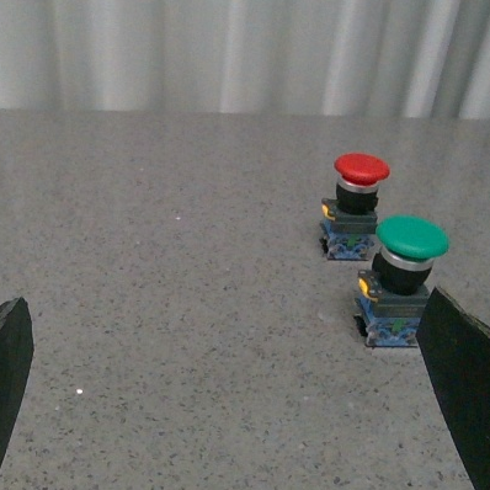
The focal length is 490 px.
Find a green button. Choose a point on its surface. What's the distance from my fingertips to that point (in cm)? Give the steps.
Where the fingertips would meet: pixel (223, 296), depth ≈ 10.2 cm
Green button: pixel (413, 236), depth ≈ 26.5 cm
Forward = object depth - fingertip depth = 26.5 - 10.2 = 16.3 cm
Right of the fingertips ≈ 11.9 cm
Down from the fingertips ≈ -0.2 cm
Total distance = √(forward² + right² + down²) = √(16.3² + 11.9² + (-0.2)²) = 20.2 cm
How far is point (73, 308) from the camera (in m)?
0.324
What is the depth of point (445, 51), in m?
0.629
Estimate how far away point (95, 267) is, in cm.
36.3
